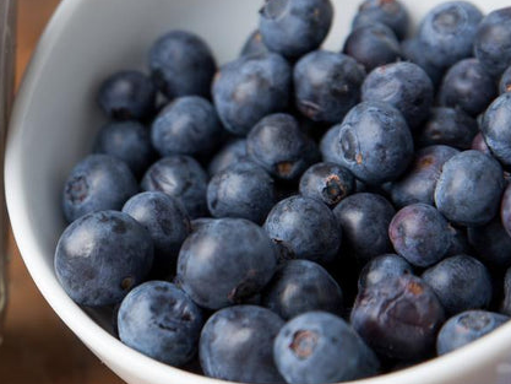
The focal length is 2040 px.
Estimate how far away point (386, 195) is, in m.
0.415
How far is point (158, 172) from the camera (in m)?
0.431
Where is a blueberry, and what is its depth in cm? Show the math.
Pixel: (102, 257)
Opposite edges: (63, 285), (142, 227)
Apparent span = √((142 − 63)² + (285 − 227)²) = 98 px
Physical span ≈ 2.0 cm
Distance from the camera = focal length × physical span ÷ apparent span = 2040 × 2.0 ÷ 98 = 41.6 cm
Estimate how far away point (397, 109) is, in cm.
41.3
